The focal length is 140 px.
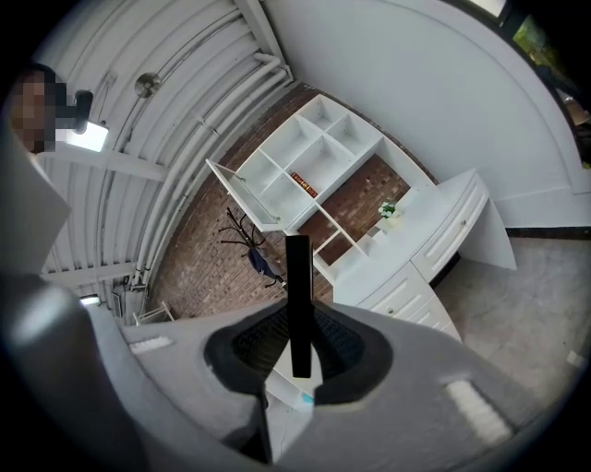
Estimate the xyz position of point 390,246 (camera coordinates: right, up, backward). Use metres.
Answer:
(0.535, -0.078, -0.723)

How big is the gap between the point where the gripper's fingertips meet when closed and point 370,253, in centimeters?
91.6

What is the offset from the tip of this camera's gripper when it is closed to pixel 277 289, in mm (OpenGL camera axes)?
(-200, -522, -1264)

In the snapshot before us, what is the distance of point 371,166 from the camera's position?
3.688ft

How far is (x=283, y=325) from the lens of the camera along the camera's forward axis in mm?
97

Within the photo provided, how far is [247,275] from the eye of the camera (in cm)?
145.5

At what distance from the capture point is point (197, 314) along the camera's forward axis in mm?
1706

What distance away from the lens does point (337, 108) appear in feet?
2.991

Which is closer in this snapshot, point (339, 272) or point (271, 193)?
point (339, 272)

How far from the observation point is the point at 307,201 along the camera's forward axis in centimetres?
120.6

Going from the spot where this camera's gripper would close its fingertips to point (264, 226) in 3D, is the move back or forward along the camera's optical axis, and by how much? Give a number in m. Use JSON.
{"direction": "forward", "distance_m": 0.640}

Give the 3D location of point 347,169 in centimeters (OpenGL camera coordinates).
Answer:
(34.6, 44.5, -89.0)

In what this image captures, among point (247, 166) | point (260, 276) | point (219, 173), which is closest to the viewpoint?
point (219, 173)

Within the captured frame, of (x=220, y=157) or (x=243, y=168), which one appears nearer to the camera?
(x=243, y=168)

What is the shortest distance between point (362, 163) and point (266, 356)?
1.336 m

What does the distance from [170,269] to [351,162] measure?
9.674 feet

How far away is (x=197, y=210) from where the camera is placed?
163.7 cm

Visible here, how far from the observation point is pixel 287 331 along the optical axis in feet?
0.331

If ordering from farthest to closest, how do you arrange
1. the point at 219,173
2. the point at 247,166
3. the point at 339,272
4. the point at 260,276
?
the point at 260,276 → the point at 247,166 → the point at 339,272 → the point at 219,173

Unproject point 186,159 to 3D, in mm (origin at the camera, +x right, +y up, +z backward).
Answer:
(-1171, 780, -1135)

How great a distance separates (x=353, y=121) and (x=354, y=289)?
123.8 cm

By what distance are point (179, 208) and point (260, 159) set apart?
1357 mm

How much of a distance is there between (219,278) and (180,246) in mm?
897

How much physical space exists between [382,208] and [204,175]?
2.027m

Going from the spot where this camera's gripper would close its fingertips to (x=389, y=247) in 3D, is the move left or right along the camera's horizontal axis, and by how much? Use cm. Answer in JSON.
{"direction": "right", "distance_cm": 53.5}

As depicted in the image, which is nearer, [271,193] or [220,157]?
[271,193]

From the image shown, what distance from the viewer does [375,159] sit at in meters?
1.113
